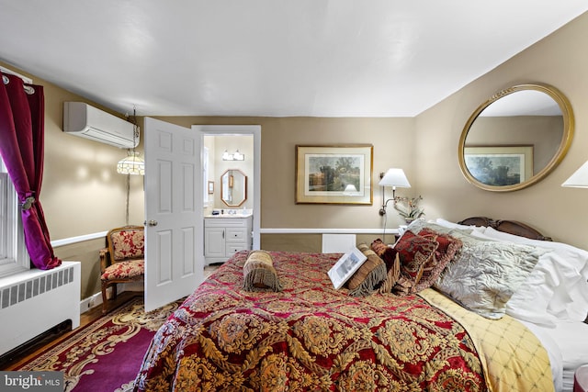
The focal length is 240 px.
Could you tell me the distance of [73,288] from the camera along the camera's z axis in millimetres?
2309

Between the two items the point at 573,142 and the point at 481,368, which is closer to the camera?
the point at 481,368

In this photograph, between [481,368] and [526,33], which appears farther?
[526,33]

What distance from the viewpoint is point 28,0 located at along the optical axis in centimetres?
137

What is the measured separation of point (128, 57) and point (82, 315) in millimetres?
2682

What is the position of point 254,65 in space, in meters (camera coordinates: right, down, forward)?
(-0.34, -1.11, 2.06)

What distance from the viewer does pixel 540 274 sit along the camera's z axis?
4.15 ft

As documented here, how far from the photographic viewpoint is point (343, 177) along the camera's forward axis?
3410 mm

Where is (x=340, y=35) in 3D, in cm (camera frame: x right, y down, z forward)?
(32, -110, 166)

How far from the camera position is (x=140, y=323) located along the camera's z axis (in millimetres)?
2457

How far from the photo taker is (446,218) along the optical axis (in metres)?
2.62

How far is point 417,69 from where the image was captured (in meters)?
2.11

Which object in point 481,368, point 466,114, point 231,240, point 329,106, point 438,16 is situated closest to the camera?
point 481,368

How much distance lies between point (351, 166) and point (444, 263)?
80.7 inches

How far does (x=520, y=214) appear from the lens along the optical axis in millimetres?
1791

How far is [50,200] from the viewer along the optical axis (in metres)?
2.40

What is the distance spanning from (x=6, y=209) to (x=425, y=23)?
3.62 meters

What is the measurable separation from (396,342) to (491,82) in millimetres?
2283

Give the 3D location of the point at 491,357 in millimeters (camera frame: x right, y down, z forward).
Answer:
(880, 719, 1073)

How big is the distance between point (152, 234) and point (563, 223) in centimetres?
350

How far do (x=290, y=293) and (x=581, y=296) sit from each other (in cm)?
154

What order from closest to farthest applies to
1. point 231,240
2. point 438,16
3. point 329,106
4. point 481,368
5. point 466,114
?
point 481,368
point 438,16
point 466,114
point 329,106
point 231,240

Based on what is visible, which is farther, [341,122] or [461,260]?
[341,122]
